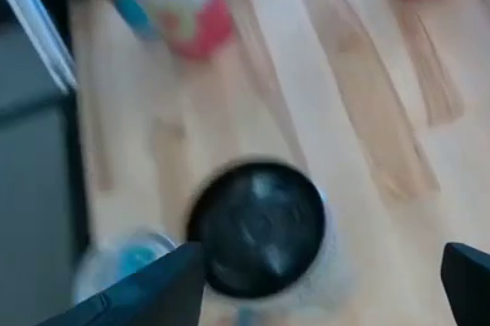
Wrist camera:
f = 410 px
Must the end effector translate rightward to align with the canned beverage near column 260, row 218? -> nope
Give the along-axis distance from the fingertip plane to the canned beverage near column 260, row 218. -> about 1.8 inches
